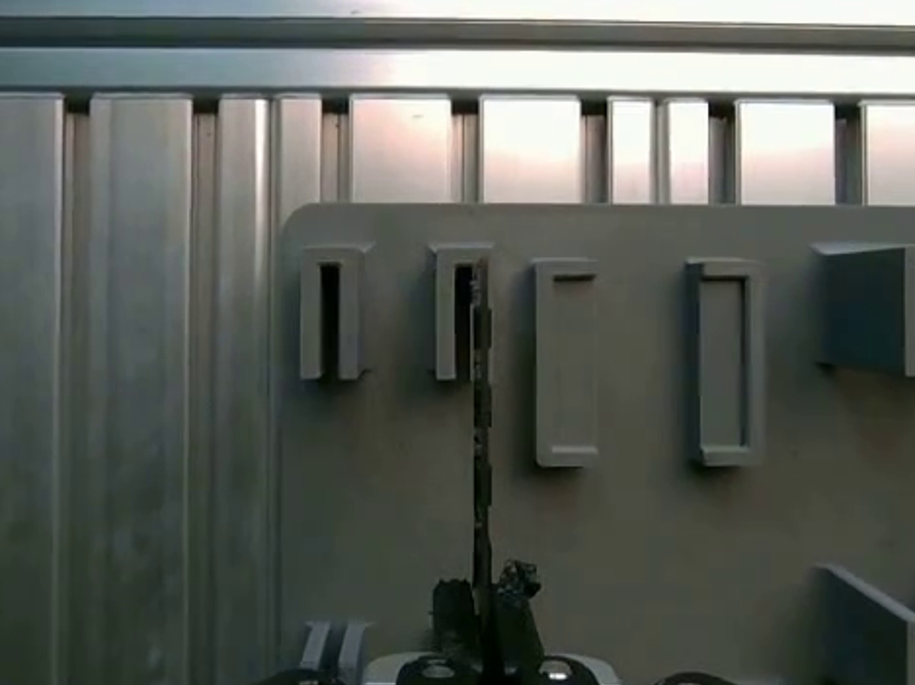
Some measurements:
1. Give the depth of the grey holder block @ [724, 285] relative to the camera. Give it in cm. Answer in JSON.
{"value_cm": 22.0}
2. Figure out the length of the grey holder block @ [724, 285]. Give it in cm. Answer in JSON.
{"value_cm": 5.8}
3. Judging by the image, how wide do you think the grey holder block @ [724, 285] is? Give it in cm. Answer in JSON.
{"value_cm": 2.0}
